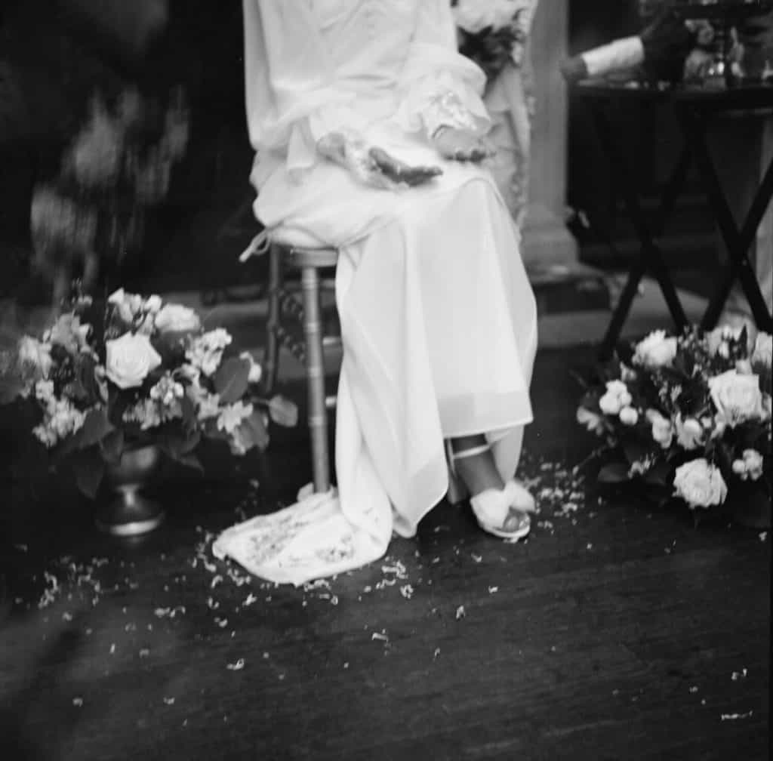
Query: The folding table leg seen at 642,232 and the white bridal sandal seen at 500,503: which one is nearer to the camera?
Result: white bridal sandal
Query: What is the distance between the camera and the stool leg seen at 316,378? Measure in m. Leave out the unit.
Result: 3.02
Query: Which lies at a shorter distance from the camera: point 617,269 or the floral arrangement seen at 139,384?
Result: floral arrangement seen at 139,384
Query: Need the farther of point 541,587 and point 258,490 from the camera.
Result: point 258,490
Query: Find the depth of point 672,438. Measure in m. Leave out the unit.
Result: 3.00
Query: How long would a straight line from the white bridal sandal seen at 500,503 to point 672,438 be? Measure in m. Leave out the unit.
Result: 0.33
